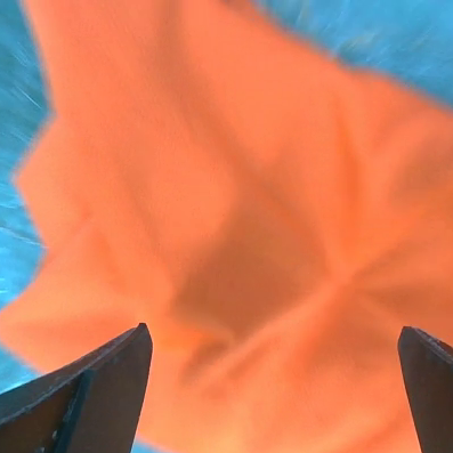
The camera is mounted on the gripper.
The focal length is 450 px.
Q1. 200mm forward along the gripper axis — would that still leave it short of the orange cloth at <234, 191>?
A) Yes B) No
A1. B

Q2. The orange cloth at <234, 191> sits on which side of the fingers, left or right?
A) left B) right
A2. A

